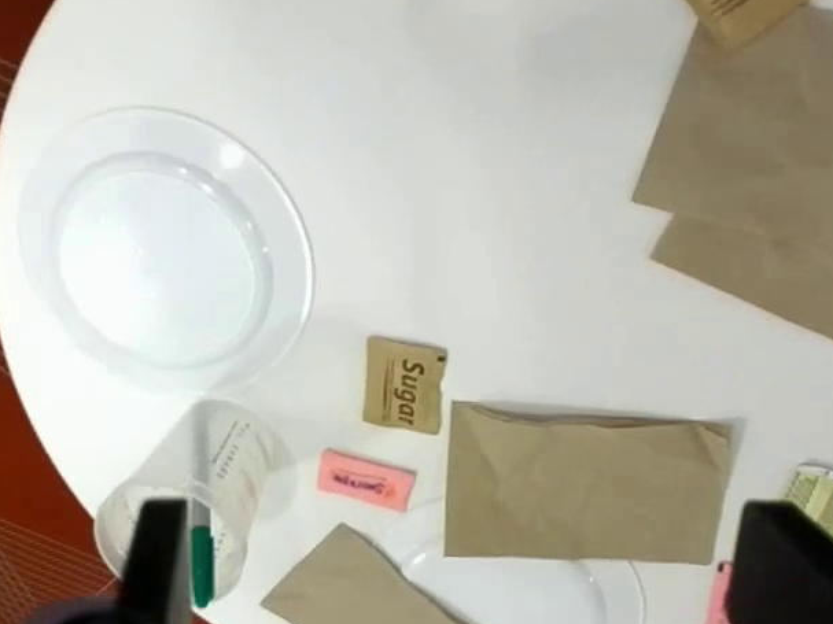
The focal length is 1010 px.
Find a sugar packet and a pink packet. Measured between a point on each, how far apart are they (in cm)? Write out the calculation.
Sugar packet: pixel (405, 384), depth ≈ 61.9 cm
Pink packet: pixel (365, 479), depth ≈ 66.8 cm
Gap in the image plane ≈ 6.4 cm
Depth gap = 66.8 - 61.9 = 4.9 cm
Straight-line distance = √(gap in the image plane² + depth gap²) = √(6.4² + 4.9²) = 8.1 cm
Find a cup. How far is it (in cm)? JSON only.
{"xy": [238, 464], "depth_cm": 65.5}
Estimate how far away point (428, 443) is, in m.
0.640
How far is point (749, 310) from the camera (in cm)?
54.2
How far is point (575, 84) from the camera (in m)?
0.501
